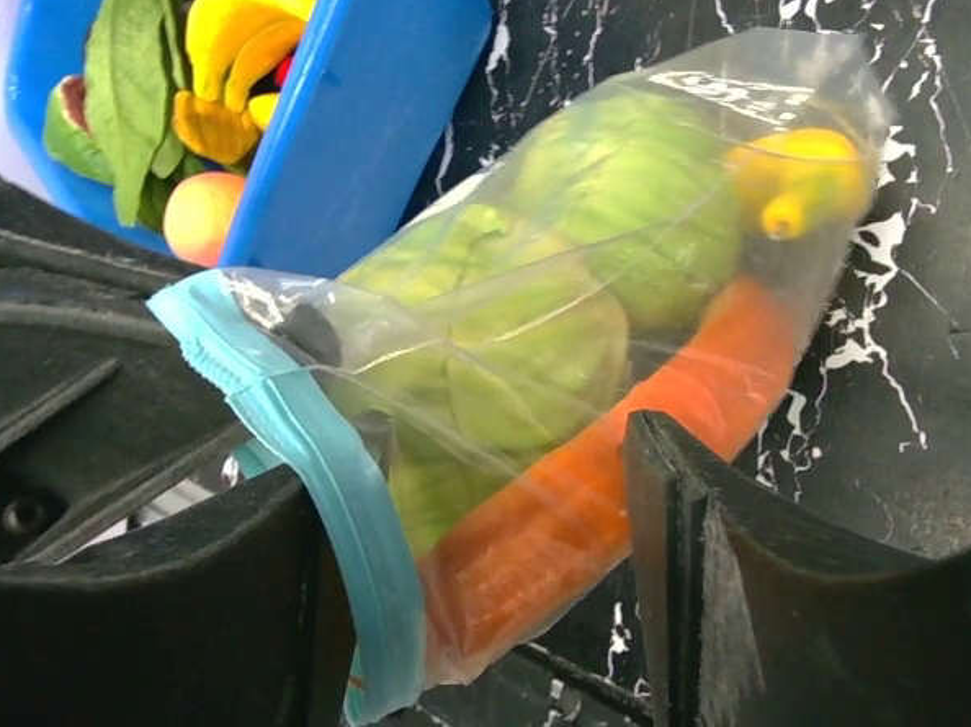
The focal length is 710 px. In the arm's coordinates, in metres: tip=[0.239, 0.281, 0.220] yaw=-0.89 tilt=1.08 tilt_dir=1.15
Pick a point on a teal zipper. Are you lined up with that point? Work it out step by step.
Teal zipper: at (306, 437)
Spot straight below the gripper: (506, 423)
Offset right in the image: about 0.011 m, ignoring height (the point only appears left of the landing spot because of the viewpoint)
Offset up in the image: about 0.003 m
Image right, in the arm's axes = (cos(yaw), sin(yaw)) = (cos(-0.89), sin(-0.89)) = (0.629, -0.777)
Image up, in the arm's axes = (-sin(yaw), cos(yaw)) = (0.777, 0.629)
Move = offset right * image right + offset up * image up = 0.011 * (0.629, -0.777) + 0.003 * (0.777, 0.629) = (0.009, -0.007) m
New position = tip + move = (0.239, 0.281) + (0.009, -0.007) = (0.248, 0.274) m
Distance to move = sqrt(0.009^2 + (-0.007)^2) = 0.011 m
Lined up (within 0.02 m)? 0.011 < 0.02, so yes
